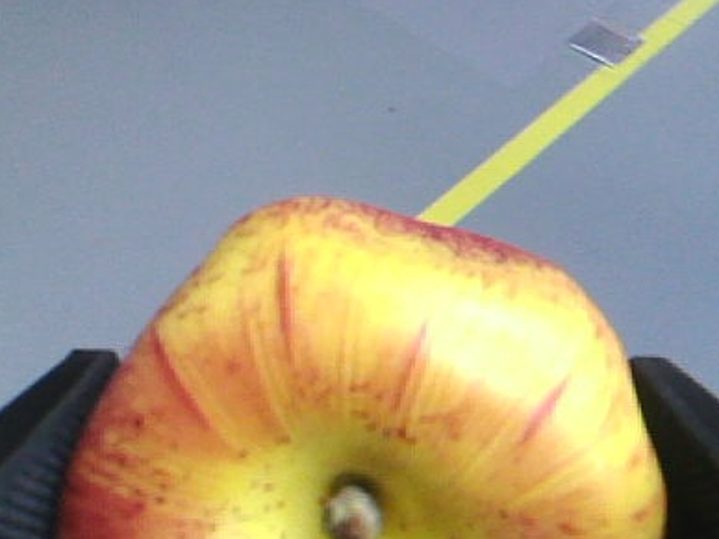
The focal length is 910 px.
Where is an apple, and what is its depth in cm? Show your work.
Pixel: (365, 451)
Edge pixels: (84, 431), (645, 431)
Size in the image = 645 - 84 = 561 px
Actual size ≈ 6.3 cm
Distance from the camera = focal length * actual size / size in the image = 910 * 6.3 / 561 = 10.2 cm
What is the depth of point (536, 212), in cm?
155.7
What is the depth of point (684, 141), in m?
1.675
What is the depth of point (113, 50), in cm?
184.0
